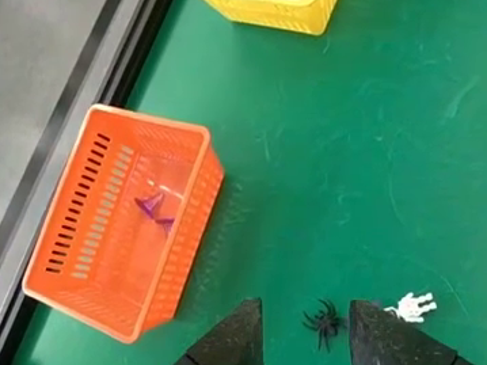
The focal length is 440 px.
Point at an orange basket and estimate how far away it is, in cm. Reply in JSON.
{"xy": [144, 171], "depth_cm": 37.1}
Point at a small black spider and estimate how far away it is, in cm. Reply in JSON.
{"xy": [324, 323], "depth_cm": 30.0}
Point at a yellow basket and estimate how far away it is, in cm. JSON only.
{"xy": [300, 14], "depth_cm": 31.5}
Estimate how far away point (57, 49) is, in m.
1.694
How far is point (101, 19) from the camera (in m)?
1.638
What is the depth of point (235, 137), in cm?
35.3
